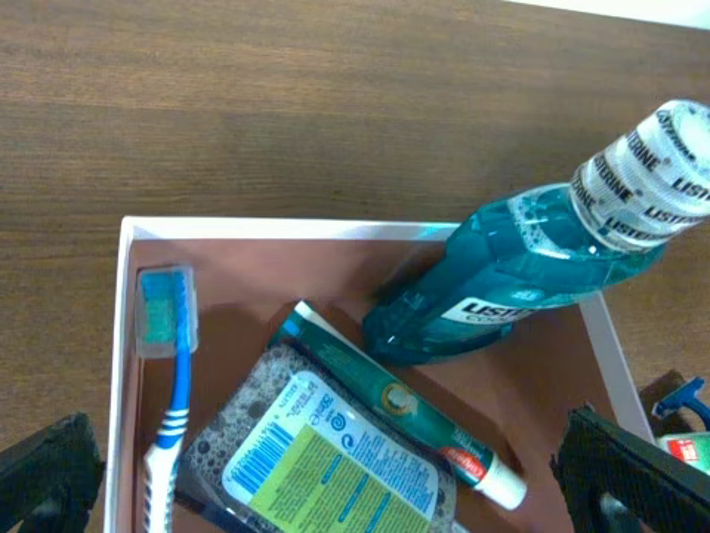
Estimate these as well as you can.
**Question:** Estimate the distance from the camera to pixel (395, 27). In centimeters, please. Roughly is fine. Return JSON.
**Answer:** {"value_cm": 39}

**Question:** Less than 35 cm from the camera: is that where pixel (404, 396) is? Return JSON.
**Answer:** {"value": true}

**Question:** In terms of distance to the camera, which is greater: pixel (157, 191) or pixel (65, 293)? Return JSON.
**Answer:** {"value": "pixel (157, 191)"}

**Question:** Looking at this photo, what's the depth of pixel (515, 162) (centimeters)? Roughly is fine. Return JSON.
**Answer:** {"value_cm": 37}

